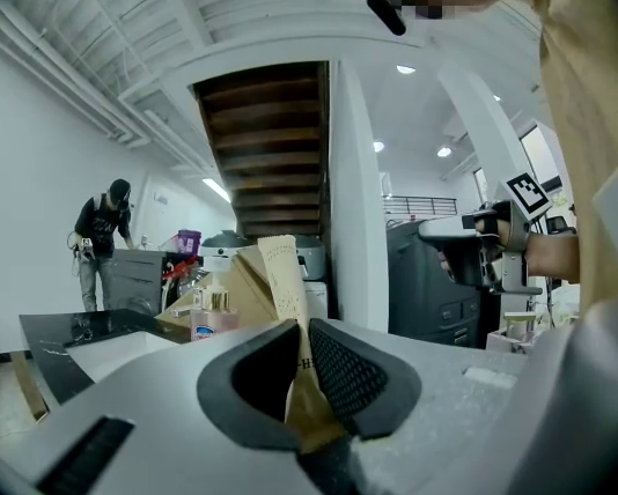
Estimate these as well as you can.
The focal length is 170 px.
Compute the norm of the vector from the spot at 368,202 to the spot at 177,257. Answer in feet. -> Around 3.4 feet.
From the camera, how far is the spot at 177,257? Answer in feet. -> Around 2.7 feet.
I need to know: is the spot at 296,110 over 3.1 feet from the camera? Reply YES or NO. -> YES.
Determine whether the spot at 339,251 is located at a distance greater than 13 feet from the camera. Reply YES or NO. -> NO.
